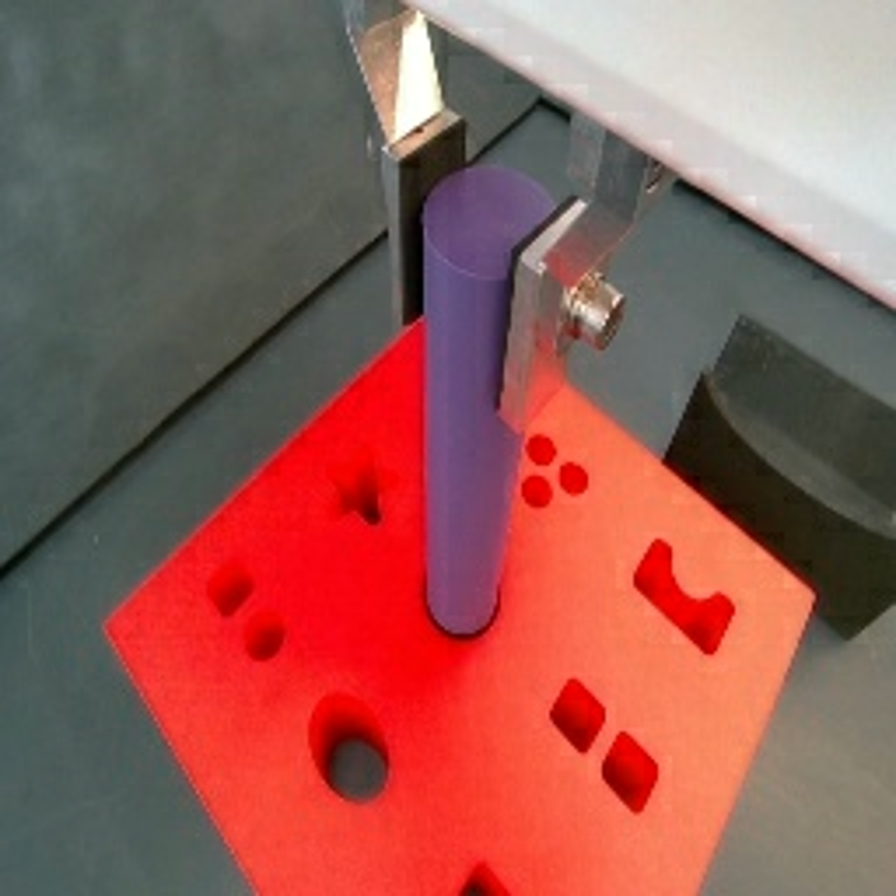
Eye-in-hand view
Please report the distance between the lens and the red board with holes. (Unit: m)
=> 0.220
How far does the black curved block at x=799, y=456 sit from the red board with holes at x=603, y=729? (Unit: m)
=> 0.216
